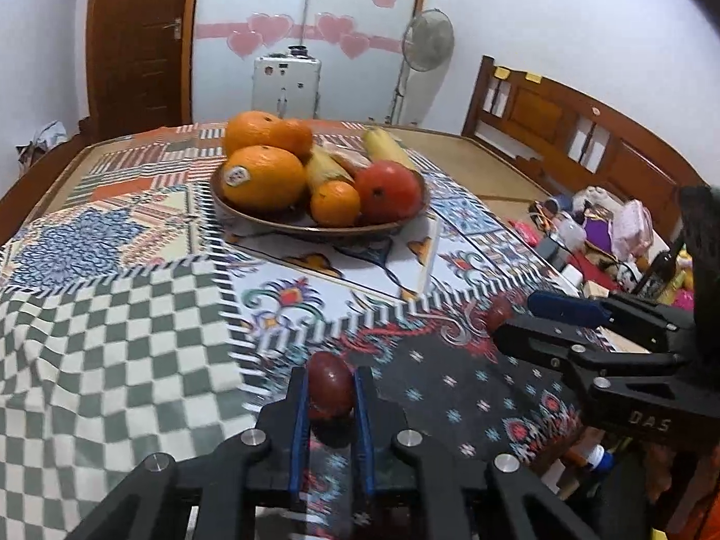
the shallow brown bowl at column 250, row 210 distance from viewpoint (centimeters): 21.6
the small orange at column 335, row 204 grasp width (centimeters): 3.4
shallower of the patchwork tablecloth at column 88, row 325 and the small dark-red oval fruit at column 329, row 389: small dark-red oval fruit
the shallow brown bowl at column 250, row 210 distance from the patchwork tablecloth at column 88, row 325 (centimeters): 13.6
